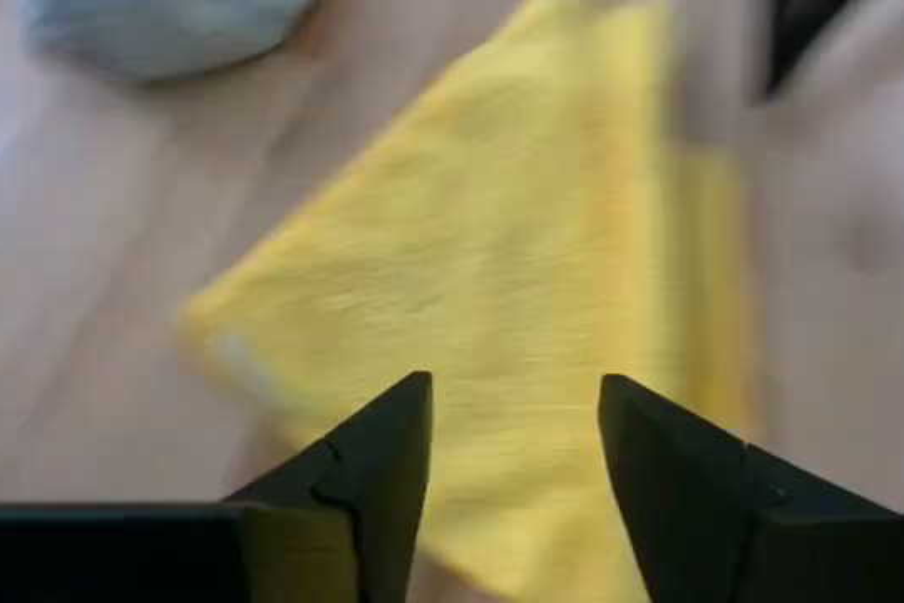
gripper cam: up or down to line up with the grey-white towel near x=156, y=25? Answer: up
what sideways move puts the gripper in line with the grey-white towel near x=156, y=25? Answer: left 0.136 m
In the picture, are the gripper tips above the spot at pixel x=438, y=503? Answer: yes
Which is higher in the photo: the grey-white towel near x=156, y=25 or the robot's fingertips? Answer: the grey-white towel near x=156, y=25
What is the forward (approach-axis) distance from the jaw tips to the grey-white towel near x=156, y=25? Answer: 0.138 m
